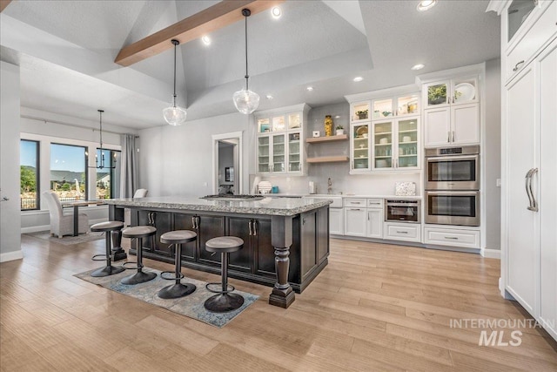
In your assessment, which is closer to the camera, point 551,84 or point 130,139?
point 551,84

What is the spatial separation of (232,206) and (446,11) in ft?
9.90

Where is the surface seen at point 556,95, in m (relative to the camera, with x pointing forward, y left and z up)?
(1.59, -1.83, 0.60)

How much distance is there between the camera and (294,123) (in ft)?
18.2

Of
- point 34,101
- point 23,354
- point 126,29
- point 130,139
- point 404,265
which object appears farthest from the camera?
point 130,139

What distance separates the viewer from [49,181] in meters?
6.06

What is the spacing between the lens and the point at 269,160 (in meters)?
5.82

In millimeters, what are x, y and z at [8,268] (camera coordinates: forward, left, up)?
(3199, 3569, -1092)

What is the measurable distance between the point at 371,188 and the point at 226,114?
12.9ft

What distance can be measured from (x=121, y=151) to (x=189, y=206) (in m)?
6.37

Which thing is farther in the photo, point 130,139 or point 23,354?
point 130,139

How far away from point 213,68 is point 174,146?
296cm

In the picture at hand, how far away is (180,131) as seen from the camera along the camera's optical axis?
6980mm

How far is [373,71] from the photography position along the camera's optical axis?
3789 millimetres

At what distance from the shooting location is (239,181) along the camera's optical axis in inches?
242

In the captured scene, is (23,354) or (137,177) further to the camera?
(137,177)

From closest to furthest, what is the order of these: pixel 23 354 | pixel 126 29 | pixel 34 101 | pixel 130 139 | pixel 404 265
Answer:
pixel 23 354 → pixel 404 265 → pixel 126 29 → pixel 34 101 → pixel 130 139

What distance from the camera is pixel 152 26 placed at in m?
4.18

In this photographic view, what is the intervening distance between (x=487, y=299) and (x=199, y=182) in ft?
20.2

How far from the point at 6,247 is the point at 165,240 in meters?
3.17

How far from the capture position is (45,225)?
5.91 metres

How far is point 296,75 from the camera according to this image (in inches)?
172

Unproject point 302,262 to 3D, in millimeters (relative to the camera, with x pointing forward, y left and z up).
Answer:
(2508, -248, -793)
